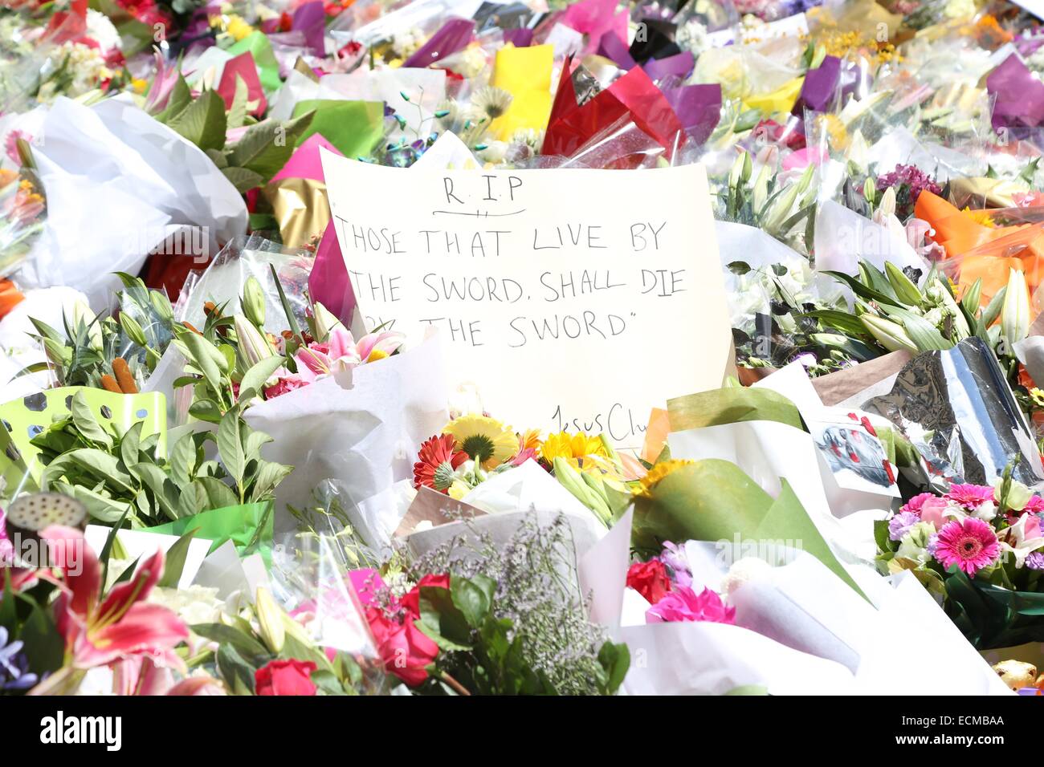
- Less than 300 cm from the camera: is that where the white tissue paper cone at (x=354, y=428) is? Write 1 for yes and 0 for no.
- 1
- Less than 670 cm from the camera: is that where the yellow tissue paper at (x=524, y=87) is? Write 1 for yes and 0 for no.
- 1
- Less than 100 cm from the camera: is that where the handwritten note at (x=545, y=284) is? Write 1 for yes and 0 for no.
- 0
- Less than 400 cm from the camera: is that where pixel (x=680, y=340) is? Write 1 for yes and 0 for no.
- 1
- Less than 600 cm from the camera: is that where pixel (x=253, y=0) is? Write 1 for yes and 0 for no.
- 1
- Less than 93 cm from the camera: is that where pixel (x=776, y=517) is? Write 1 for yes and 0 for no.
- 0
